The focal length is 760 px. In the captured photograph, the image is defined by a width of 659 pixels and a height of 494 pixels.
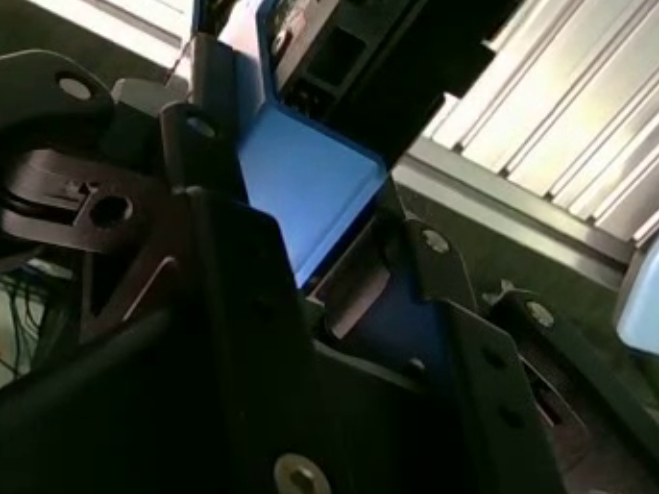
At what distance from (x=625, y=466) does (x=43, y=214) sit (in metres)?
0.09

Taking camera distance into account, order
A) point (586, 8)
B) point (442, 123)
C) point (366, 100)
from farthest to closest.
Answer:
1. point (442, 123)
2. point (586, 8)
3. point (366, 100)

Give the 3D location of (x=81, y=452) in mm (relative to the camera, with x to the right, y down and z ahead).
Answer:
(-21, 18, 65)

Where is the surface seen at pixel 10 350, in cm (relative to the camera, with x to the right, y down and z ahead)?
(-63.2, 20.9, 146.1)

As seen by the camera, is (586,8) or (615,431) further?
(586,8)

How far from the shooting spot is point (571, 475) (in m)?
0.12

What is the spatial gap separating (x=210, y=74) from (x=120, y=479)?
9.4cm

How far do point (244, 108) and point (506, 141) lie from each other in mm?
409

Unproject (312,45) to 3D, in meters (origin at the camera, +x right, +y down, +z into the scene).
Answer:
(-0.003, -0.034, 0.127)

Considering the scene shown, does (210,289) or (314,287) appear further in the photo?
(314,287)

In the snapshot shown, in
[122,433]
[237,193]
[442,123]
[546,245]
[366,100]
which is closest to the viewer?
[122,433]

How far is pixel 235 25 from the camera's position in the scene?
0.17 m

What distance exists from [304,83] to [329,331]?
0.139 feet

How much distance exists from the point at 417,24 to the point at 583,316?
5.624 feet

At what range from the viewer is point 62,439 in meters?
0.07

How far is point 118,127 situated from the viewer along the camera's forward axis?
0.11m

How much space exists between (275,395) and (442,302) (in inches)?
1.64

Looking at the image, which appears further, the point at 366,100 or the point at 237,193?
the point at 366,100

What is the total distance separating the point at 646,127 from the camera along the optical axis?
0.53m

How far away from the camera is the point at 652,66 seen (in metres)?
0.50

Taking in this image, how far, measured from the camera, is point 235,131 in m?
0.13

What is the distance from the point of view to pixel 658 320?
1.887 ft

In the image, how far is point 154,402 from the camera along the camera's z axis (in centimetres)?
7.4
